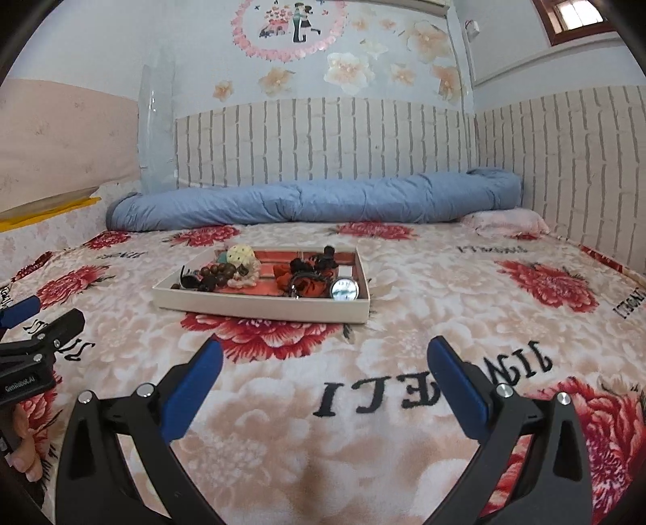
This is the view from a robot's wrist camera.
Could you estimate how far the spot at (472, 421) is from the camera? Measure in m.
0.060 meters
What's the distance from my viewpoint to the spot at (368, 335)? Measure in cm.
30.0 centimeters
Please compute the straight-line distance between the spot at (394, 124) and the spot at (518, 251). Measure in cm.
98.2 centimeters
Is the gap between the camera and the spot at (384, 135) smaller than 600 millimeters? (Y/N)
N
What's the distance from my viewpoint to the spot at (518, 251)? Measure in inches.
23.3 inches
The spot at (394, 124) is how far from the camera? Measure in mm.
1196 millimeters
